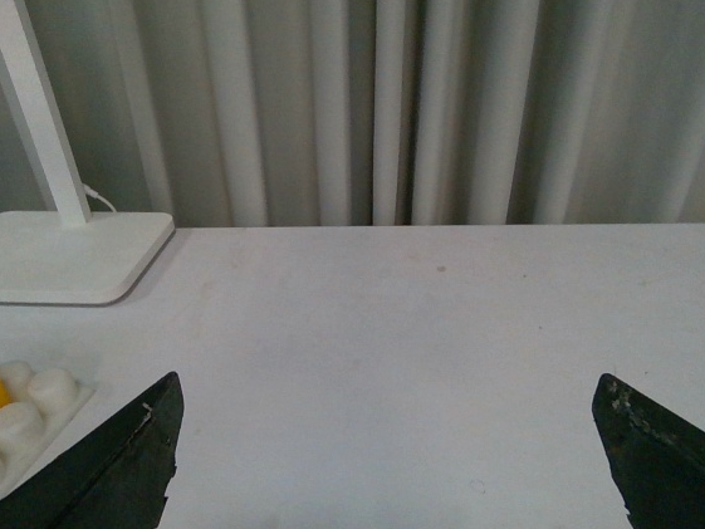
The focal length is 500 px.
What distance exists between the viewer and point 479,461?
302mm

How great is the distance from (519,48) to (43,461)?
53.4cm

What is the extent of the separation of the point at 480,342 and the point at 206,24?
416 millimetres

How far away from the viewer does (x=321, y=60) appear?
0.533 metres

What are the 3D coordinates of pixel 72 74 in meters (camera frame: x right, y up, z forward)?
(-0.318, 0.215, 0.556)

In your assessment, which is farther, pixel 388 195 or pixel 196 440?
pixel 388 195

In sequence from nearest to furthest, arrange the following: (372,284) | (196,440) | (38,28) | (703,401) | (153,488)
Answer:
1. (153,488)
2. (196,440)
3. (703,401)
4. (372,284)
5. (38,28)

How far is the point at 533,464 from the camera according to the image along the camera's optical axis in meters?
0.300

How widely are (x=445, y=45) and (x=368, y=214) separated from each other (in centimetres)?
21.8

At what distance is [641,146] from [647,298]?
0.753 feet

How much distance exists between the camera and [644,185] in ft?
2.009

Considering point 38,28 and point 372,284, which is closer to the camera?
point 372,284

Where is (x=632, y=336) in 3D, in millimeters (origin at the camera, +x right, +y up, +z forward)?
(226, -58, 408)

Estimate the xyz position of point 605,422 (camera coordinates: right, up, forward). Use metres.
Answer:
(0.048, -0.030, 0.096)

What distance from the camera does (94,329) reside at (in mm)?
416

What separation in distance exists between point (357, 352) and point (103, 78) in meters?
0.432

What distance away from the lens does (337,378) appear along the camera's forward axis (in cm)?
36.5

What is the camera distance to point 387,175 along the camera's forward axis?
23.30 inches

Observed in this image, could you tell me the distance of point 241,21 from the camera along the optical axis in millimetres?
505

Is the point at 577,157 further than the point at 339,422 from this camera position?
Yes

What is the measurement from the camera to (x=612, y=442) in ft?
0.307

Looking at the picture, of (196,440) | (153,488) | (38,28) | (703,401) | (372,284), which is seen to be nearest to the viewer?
(153,488)

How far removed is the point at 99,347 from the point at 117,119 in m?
0.309
